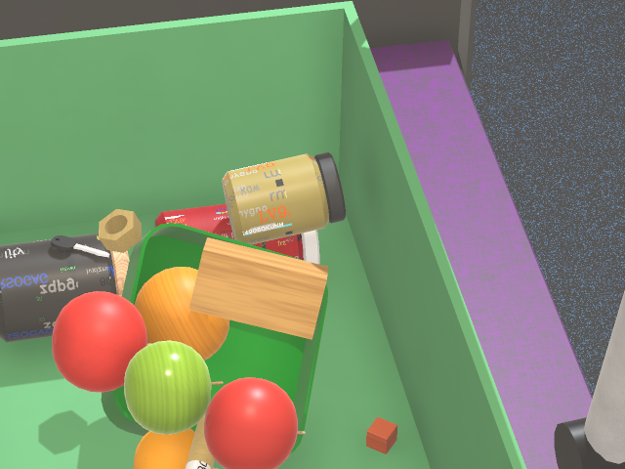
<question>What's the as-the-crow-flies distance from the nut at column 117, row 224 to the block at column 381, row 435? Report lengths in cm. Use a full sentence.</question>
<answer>The 3D distance between the nut at column 117, row 224 and the block at column 381, row 435 comes to 29 cm.</answer>
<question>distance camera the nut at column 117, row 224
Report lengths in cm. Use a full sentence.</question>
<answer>Seen from the camera, the nut at column 117, row 224 lies at a depth of 198 cm.</answer>
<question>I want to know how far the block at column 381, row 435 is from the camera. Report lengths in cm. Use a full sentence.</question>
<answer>The distance from the camera to the block at column 381, row 435 is 197 cm.</answer>
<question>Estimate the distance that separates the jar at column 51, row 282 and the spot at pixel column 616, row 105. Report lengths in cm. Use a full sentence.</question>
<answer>Measured in 3D, the distance from the jar at column 51, row 282 to the spot at pixel column 616, row 105 is 154 cm.</answer>
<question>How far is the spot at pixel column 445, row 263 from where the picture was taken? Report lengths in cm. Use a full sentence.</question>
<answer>The spot at pixel column 445, row 263 appears at a camera distance of 184 cm.</answer>
